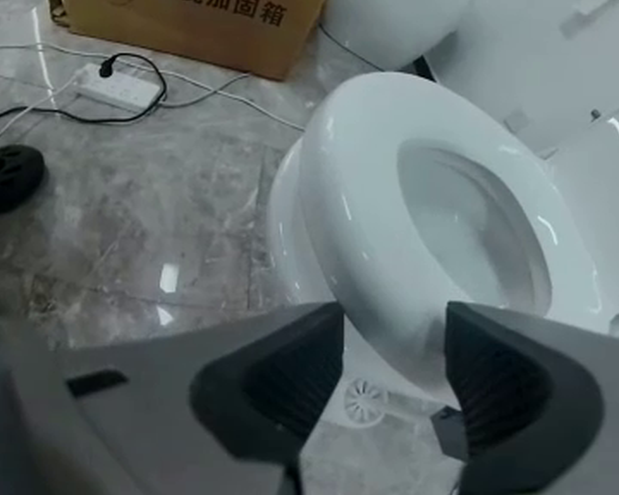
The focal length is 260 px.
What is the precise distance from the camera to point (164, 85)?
589 millimetres

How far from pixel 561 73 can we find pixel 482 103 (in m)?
0.369

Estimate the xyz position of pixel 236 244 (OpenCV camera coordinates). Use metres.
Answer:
(-0.151, -0.003, 0.560)

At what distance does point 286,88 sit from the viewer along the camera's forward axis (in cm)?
76.3

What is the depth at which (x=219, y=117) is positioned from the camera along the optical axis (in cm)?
63.7

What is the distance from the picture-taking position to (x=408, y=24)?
2.545ft

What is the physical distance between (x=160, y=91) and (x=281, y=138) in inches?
13.50

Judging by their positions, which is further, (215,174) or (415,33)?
(415,33)

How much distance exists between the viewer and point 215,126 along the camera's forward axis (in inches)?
24.69

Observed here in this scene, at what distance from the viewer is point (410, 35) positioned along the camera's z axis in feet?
2.687

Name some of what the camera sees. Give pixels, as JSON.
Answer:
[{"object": "seat", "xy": [346, 171]}]

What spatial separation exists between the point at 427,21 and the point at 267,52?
725 millimetres

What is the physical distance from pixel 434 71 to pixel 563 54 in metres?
0.751

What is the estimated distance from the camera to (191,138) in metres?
0.594

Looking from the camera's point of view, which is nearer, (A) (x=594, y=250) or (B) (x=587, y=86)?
(A) (x=594, y=250)

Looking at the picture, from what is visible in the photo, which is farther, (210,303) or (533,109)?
(533,109)

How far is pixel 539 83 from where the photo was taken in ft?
1.841

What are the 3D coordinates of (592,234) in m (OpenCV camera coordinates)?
(0.455, 0.013, 0.274)
